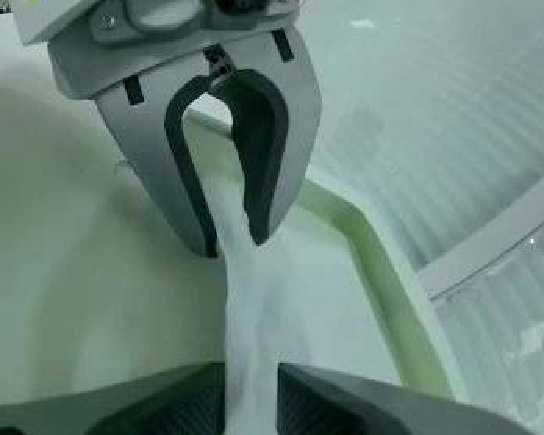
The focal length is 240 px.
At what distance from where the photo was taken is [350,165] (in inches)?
14.66

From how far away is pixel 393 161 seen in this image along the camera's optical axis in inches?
12.45

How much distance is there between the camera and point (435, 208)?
0.251 metres

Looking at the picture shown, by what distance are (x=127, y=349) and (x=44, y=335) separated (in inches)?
1.43

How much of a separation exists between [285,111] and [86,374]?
0.483 ft

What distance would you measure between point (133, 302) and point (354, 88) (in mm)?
487

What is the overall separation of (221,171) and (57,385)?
0.173 m

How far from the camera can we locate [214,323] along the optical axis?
0.124m

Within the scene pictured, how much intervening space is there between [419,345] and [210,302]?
0.502ft

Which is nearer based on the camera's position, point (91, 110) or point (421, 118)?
point (91, 110)

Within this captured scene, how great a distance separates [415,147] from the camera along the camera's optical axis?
29.6 cm

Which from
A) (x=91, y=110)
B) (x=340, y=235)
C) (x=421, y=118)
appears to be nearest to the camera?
(x=91, y=110)

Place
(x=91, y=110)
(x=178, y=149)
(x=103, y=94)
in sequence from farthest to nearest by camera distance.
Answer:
(x=91, y=110)
(x=178, y=149)
(x=103, y=94)

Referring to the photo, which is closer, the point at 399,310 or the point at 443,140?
the point at 399,310

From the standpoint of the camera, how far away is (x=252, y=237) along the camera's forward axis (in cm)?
14.3

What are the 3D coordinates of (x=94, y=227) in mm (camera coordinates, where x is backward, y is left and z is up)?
(-110, 97, -3)

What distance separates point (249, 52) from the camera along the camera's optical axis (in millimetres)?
95

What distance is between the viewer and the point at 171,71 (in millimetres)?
85

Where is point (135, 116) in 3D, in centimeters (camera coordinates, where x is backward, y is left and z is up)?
(-8.7, 5.6, 4.4)

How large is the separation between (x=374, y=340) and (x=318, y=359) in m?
0.063

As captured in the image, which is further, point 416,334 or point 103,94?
point 416,334

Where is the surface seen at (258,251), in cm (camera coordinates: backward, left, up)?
(-16.6, 0.9, -2.4)

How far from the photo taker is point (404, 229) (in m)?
0.272
